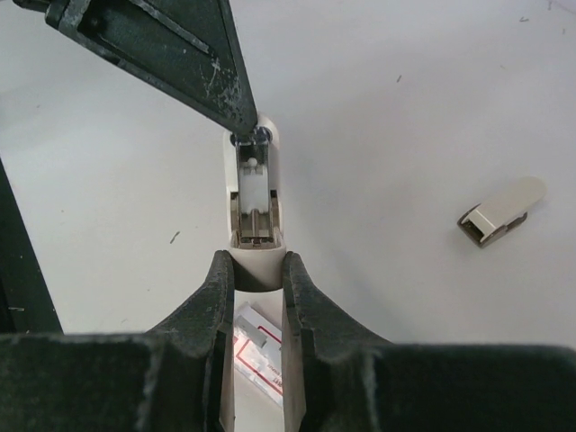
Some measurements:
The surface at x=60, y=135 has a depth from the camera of 0.366 m.
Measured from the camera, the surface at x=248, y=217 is 0.152 m away.
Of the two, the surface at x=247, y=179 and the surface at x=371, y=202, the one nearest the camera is the surface at x=247, y=179.
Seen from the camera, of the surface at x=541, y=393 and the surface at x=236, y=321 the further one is the surface at x=236, y=321.
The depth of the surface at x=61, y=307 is 0.275 m.
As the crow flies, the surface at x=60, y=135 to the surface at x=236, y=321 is 0.367 m.
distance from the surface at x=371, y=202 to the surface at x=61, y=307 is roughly 0.261 m
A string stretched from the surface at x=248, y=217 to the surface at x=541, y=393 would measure 0.126 m.
